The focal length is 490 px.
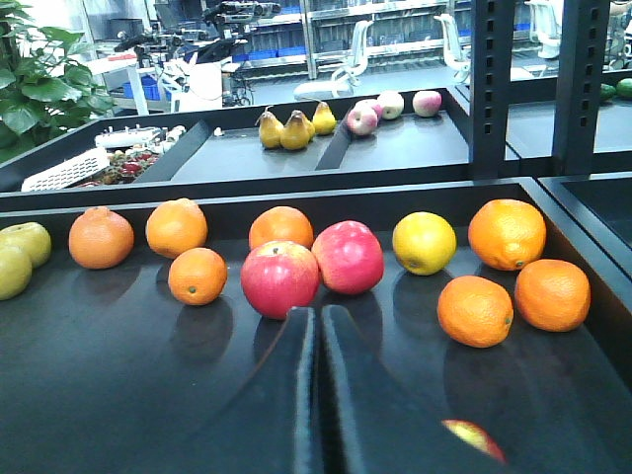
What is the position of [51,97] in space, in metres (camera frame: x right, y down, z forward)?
(-1.099, -0.540, 2.085)

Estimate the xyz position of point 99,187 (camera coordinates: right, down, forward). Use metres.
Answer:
(-0.417, -0.075, 0.964)

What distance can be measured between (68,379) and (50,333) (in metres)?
0.116

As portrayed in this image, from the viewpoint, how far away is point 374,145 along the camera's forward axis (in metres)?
1.259

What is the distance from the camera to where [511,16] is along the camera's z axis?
0.700 m

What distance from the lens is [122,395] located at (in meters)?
0.525

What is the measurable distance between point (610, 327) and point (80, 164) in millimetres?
1184

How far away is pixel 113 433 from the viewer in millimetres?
479

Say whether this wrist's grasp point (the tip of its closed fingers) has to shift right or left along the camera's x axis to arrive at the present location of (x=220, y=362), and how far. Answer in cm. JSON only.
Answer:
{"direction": "left", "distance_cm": 10.5}

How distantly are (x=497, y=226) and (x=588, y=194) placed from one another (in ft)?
0.698

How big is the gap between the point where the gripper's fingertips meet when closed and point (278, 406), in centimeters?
4.5

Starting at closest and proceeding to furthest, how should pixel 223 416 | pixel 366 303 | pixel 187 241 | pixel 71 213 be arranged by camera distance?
pixel 223 416, pixel 366 303, pixel 187 241, pixel 71 213

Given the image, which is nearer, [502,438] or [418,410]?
[418,410]

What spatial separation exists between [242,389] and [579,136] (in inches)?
31.82

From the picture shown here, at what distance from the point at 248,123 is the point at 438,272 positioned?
1.068 meters

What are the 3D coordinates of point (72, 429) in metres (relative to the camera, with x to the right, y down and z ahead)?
(-0.235, 0.199, 0.487)

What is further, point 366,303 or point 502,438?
point 366,303

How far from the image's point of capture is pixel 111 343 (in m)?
0.610

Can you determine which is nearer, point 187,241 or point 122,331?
point 122,331

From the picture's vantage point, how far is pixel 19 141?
2.188 metres

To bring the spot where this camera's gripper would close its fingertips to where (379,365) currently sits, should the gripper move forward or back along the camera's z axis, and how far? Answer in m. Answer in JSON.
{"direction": "back", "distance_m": 0.029}

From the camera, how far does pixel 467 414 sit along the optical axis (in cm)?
44.9

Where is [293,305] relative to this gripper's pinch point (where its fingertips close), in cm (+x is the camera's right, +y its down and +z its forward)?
(-2.4, 6.6, 46.6)

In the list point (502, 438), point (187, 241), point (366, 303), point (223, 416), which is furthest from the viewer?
point (187, 241)

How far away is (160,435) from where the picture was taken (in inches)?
18.55

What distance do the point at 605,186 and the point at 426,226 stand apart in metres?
0.307

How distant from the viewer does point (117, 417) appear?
0.498m
